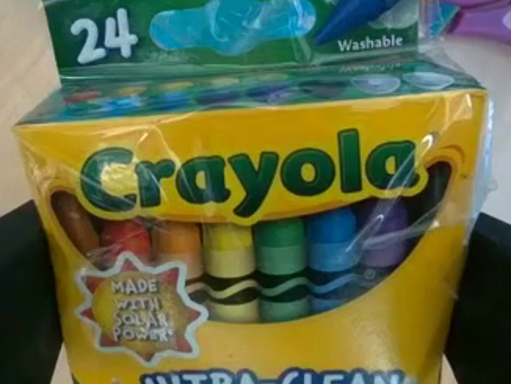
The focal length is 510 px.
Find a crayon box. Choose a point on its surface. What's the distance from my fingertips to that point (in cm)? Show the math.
Where the fingertips would meet: at (250, 211), depth: about 11.0 cm
Crayon box: at (256, 159), depth: about 7.2 cm
Ahead = object depth - fingertip depth = 7.2 - 11.0 = -3.8 cm
Right of the fingertips: about -0.3 cm
Down from the fingertips: about -1.4 cm
Total distance = sqrt(ahead^2 + right^2 + down^2) = sqrt((-3.8)^2 + (-0.3)^2 + (-1.4)^2) = 4.1 cm
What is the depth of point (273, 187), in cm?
7.2
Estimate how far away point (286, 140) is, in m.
0.071
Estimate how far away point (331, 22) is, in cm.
8.3
